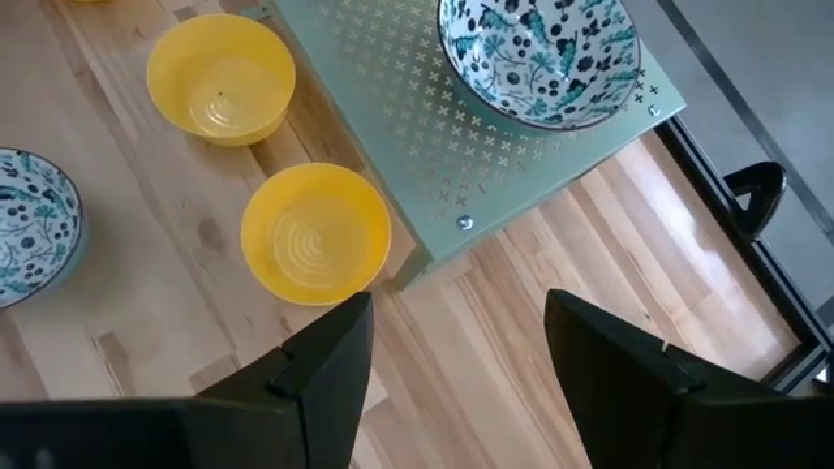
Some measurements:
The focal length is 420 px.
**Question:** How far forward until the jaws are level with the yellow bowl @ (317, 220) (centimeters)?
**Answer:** 27.4

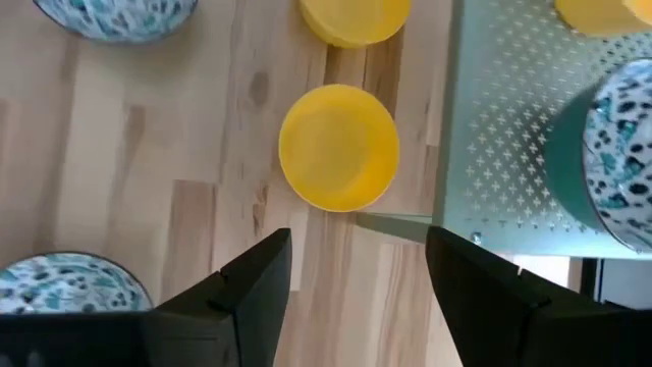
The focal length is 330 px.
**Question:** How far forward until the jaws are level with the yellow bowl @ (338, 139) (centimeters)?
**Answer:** 25.6

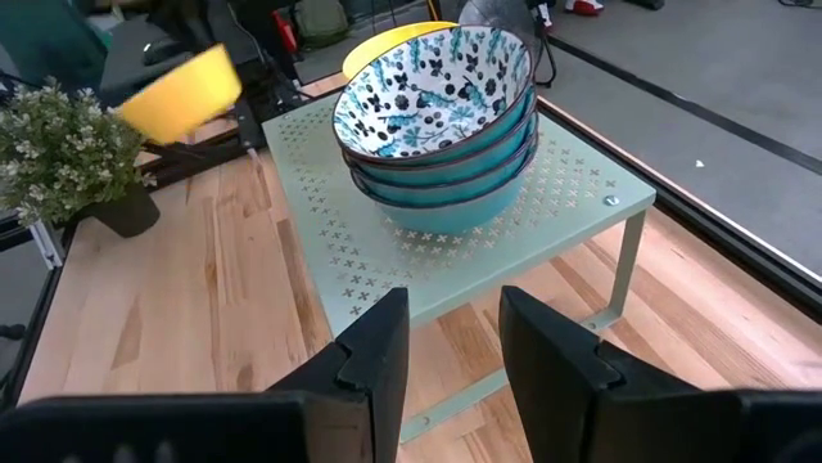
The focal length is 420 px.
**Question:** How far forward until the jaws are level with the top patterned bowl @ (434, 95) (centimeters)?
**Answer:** 20.8

